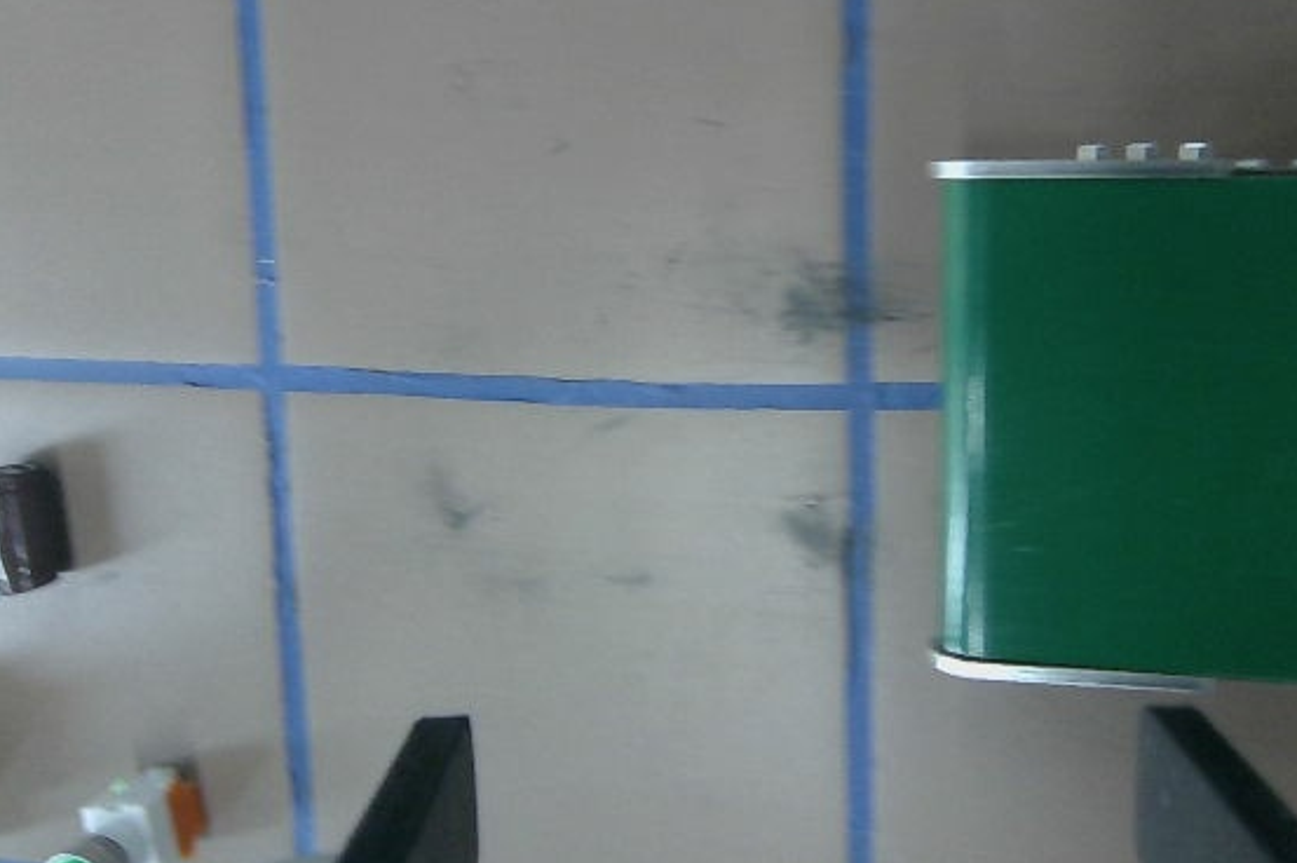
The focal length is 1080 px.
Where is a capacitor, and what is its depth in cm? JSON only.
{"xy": [15, 503], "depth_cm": 46.5}
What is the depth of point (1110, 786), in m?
0.417
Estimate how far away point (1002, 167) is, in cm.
32.5
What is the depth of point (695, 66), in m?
0.405
